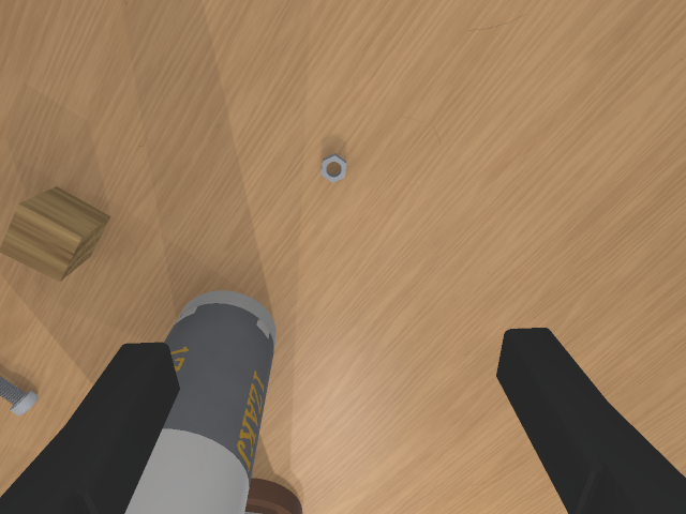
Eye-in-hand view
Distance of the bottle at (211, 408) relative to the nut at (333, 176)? ~12.9 cm
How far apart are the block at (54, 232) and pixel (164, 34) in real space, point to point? ~11.1 cm
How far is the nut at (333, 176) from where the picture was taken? ~22.1 cm
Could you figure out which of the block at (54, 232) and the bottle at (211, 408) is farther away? The block
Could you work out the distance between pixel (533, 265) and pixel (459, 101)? ~11.3 cm
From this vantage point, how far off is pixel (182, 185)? ~22.5 cm
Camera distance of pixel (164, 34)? ~19.4 cm
